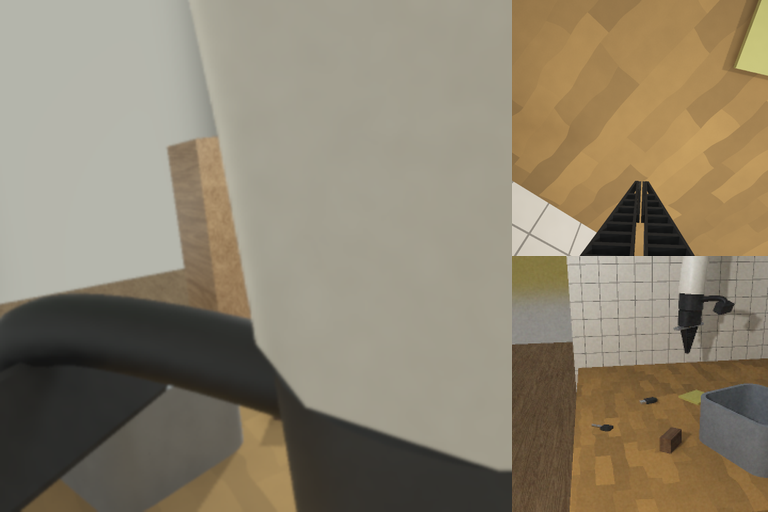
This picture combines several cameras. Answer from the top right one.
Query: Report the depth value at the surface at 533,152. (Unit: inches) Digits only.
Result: 8.2
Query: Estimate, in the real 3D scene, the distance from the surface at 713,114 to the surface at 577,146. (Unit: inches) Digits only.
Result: 5.8
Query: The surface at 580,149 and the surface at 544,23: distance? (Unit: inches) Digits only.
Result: 4.8
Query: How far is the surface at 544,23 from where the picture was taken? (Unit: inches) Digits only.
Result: 6.3
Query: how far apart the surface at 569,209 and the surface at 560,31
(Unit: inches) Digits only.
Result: 8.1
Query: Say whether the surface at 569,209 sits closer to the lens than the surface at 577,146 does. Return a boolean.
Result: false
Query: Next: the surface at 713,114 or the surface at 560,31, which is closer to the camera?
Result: surface at 560,31
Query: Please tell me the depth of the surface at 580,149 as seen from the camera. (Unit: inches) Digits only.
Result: 8.1
